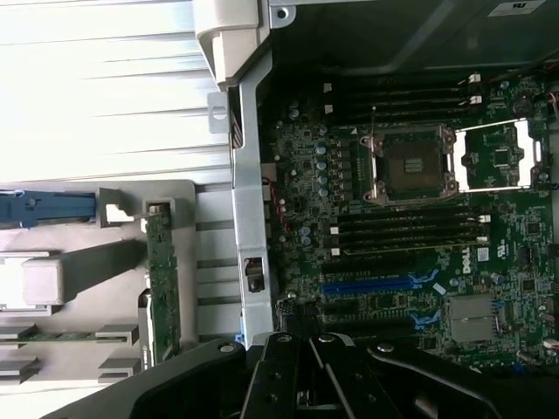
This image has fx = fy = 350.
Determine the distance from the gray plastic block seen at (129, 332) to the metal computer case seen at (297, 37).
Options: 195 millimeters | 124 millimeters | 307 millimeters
307 millimeters
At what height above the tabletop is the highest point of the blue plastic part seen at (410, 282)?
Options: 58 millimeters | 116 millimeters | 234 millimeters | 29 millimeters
29 millimeters
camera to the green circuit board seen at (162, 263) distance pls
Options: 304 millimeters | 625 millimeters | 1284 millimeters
304 millimeters
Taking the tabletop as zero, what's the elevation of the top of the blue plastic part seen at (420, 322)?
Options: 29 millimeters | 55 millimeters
29 millimeters
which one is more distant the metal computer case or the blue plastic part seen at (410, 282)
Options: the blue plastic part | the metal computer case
the blue plastic part
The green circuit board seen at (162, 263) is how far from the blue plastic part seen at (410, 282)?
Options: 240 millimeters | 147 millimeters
240 millimeters
